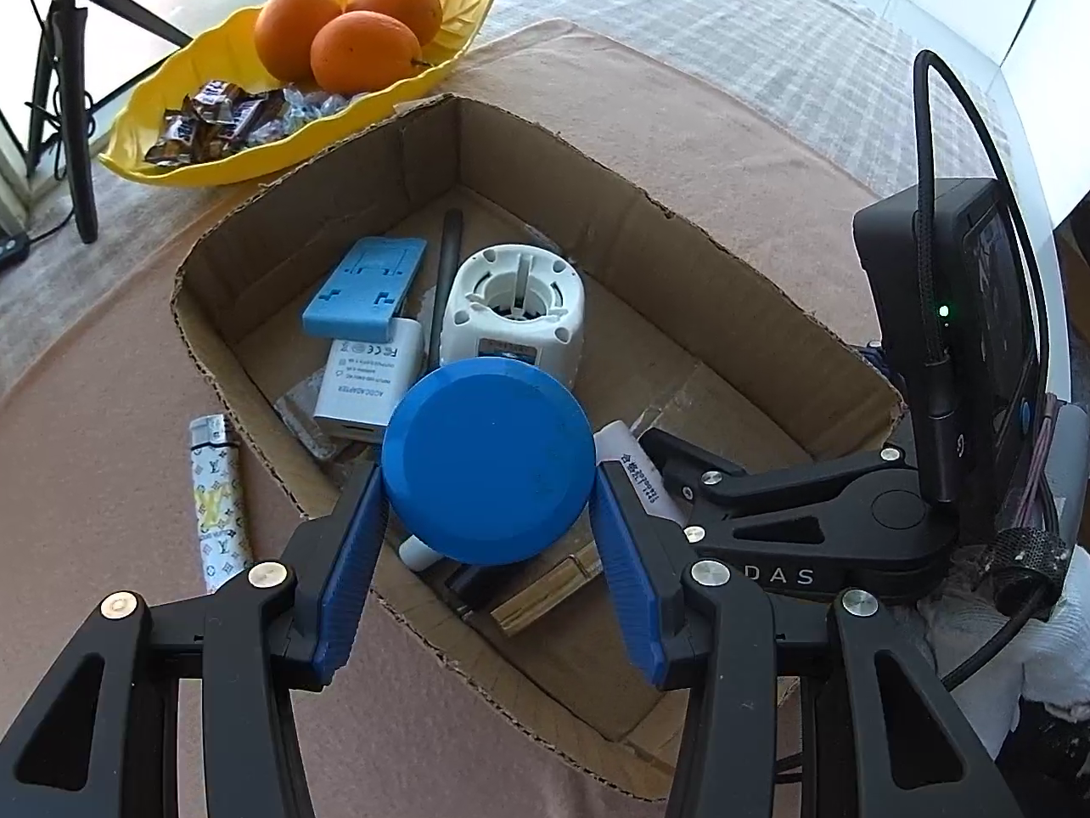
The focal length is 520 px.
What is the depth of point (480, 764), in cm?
14.6
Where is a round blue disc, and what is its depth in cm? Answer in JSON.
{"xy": [487, 450], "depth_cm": 11.1}
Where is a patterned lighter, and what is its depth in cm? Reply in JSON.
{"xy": [213, 450], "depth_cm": 19.8}
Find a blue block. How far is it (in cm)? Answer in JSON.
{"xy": [360, 297], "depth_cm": 20.8}
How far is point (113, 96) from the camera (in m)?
0.33
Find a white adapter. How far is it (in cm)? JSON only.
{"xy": [515, 301], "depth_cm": 20.5}
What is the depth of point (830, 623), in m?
0.06
